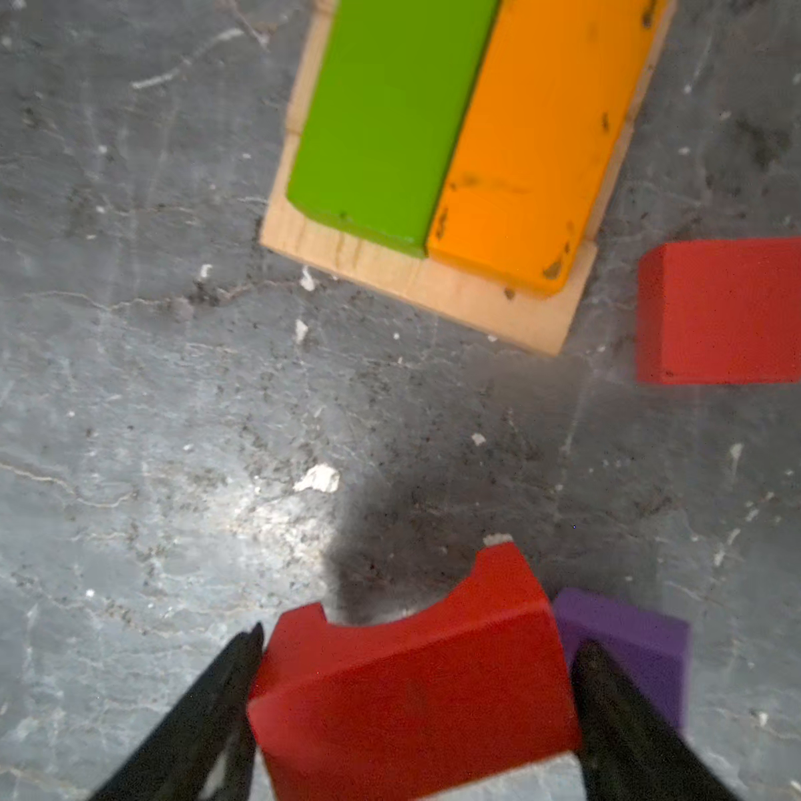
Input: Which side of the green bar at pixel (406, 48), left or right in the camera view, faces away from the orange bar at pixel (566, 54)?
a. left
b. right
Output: a
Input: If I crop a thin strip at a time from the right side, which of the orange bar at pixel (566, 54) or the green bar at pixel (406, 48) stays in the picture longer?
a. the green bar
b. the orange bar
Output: a
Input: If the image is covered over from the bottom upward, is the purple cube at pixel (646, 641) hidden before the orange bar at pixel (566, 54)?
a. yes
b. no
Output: a
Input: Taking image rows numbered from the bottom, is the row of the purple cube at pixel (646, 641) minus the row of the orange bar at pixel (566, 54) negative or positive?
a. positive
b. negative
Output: b
